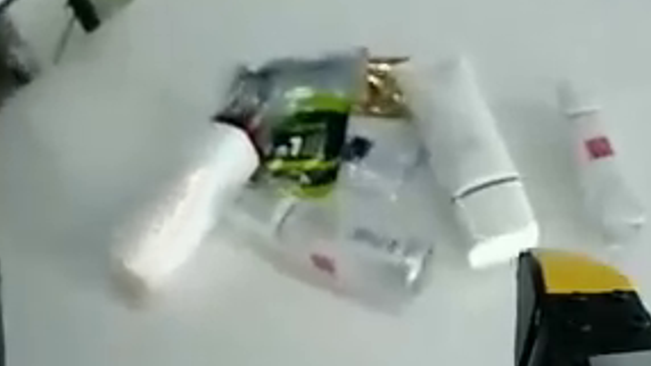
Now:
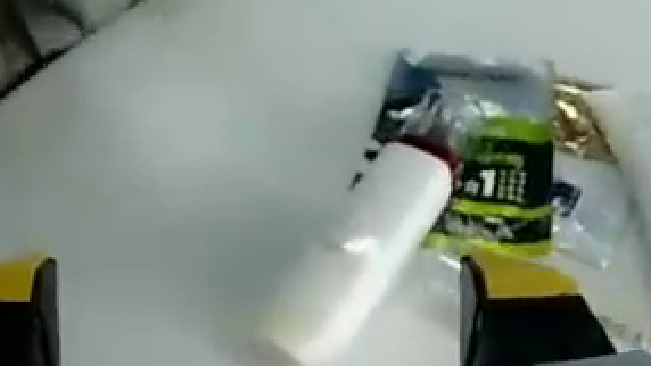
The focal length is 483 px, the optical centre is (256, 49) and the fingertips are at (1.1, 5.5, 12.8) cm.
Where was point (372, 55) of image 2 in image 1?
[223, 69]
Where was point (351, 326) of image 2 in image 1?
[184, 256]
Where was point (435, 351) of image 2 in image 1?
[254, 270]
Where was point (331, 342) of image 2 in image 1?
[170, 268]
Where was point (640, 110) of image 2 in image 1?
[441, 71]
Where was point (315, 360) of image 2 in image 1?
[159, 282]
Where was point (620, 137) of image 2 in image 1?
[413, 95]
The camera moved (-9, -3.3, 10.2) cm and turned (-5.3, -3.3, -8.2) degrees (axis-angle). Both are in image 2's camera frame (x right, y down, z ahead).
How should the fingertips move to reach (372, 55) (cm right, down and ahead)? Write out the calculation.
In image 1: (223, 69)
Lens distortion: small
With the camera's turn undone = (223, 69) rotated by (5.3, 3.3, 8.2) degrees = (251, 22)
Parallax in x = 251 - 372 = -121 px
Pixels from centre = 251 - 256 = -5 px
Depth = (focal length · move right - pixels from centre · move ahead) / parallax = (483 · (-9) - (-5) · 10.2) / (-121) = (-4347 - (-51)) / (-121) = -4296 / (-121) = 35.5 cm
Right of the camera ≈ 8.7 cm
Down from the camera ≈ 0.5 cm
From the fingertips = (right, down, depth) - fingertips = (8.7, 0.5, 35.5) - (1.1, 5.5, 12.8) = (7.6, -5.0, 22.7) cm
Between the fingers? no
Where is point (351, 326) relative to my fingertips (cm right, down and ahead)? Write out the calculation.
In image 1: (184, 256)
Lens distortion: too large to triangulate
Estimated depth ≈ 17.8 cm
Right of the camera ≈ 4.1 cm
Down from the camera ≈ 11.8 cm
From the fingertips = (right, down, depth) - fingertips = (4.1, 11.8, 17.8) - (1.1, 5.5, 12.8) = (3.0, 6.3, 5.0) cm
Between the fingers? no
